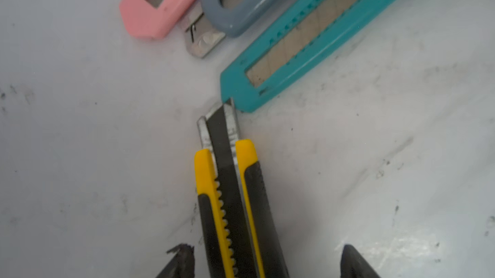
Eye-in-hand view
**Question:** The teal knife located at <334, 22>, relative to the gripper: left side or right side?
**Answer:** right

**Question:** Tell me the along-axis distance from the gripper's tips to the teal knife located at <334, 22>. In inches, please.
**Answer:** 1.9 inches

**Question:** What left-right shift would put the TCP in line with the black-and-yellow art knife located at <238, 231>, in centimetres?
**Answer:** 1.3 centimetres to the left

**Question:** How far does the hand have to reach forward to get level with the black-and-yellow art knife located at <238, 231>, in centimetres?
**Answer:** 0.9 centimetres

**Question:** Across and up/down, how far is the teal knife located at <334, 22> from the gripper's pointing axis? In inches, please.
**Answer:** 1.2 inches to the right / 3.2 inches up

